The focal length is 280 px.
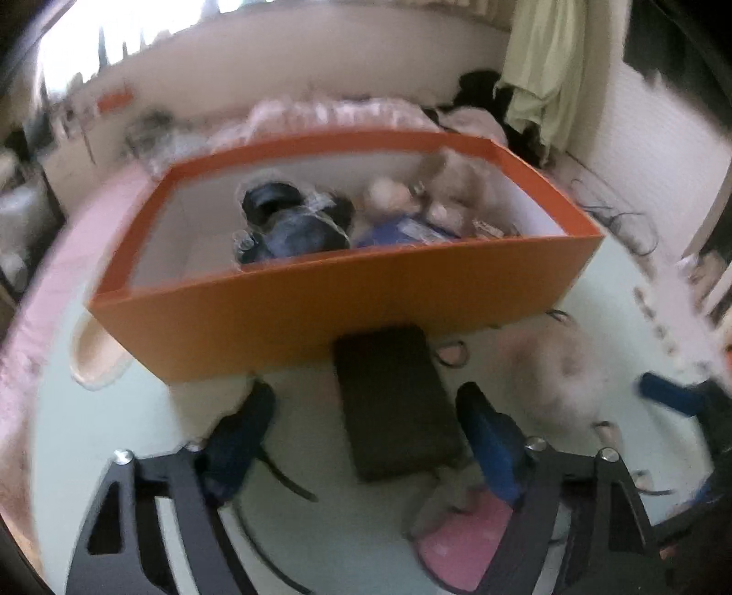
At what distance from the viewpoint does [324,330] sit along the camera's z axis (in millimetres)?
106

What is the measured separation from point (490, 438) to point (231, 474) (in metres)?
0.08

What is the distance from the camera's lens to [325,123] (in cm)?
48.1

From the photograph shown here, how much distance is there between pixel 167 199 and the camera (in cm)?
13.5

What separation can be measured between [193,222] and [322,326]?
5.48 inches

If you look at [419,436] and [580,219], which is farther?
[580,219]

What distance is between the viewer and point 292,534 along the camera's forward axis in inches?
3.16

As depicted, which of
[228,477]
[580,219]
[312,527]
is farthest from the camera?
[580,219]

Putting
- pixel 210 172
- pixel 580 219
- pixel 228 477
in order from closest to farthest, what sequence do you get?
1. pixel 228 477
2. pixel 580 219
3. pixel 210 172

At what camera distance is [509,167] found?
16.0 cm

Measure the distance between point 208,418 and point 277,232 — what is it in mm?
90

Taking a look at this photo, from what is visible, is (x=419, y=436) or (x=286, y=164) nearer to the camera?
(x=419, y=436)

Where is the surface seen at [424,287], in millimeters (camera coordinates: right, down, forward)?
(21, -8, 98)

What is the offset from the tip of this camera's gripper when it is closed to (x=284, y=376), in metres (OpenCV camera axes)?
(-0.036, -0.005, -0.007)

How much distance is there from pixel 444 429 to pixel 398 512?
0.134ft

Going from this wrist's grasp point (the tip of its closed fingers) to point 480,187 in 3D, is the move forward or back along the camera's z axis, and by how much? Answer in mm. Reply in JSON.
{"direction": "forward", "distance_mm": 28}

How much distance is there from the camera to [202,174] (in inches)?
5.78

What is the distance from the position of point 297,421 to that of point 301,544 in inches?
2.11

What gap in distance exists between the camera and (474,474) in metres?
0.10

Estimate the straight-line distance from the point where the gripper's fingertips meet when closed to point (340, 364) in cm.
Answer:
3.6

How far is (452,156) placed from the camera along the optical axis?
153 millimetres

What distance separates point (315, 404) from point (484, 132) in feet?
2.93

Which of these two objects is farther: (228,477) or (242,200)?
(242,200)

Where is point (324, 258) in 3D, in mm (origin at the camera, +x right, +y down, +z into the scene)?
(-11, -15, 77)

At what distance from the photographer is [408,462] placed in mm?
79

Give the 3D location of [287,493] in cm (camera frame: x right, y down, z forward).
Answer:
(-3.0, 7.2, 9.1)

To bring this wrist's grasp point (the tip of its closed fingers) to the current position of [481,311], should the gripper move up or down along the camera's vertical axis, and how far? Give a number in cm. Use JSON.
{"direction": "up", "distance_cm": 3.4}
